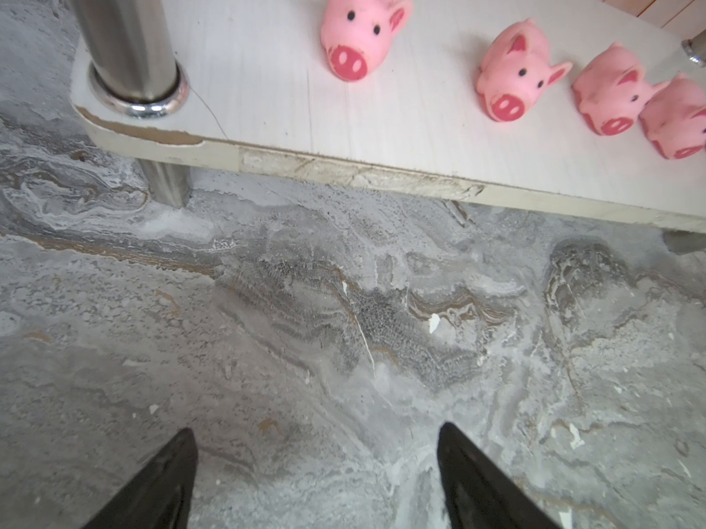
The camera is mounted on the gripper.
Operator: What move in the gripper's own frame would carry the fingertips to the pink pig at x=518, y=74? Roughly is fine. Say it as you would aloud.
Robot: four inches to the right, four inches up and four inches forward
